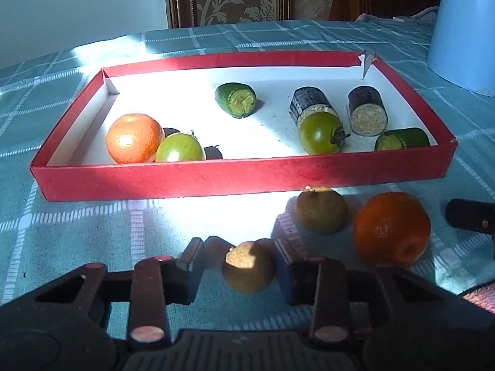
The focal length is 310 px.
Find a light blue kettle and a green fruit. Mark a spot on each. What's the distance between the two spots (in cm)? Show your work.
Light blue kettle: at (474, 47), depth: about 33.5 cm
Green fruit: at (176, 147), depth: about 19.7 cm
Offset in the image plane: about 41.2 cm
Depth offset = 33.5 - 19.7 = 13.8 cm
Distance = sqrt(offset in the image plane^2 + depth offset^2) = sqrt(41.2^2 + 13.8^2) = 43.4 cm
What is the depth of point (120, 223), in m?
0.189
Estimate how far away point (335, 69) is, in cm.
34.3
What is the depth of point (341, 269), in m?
0.088
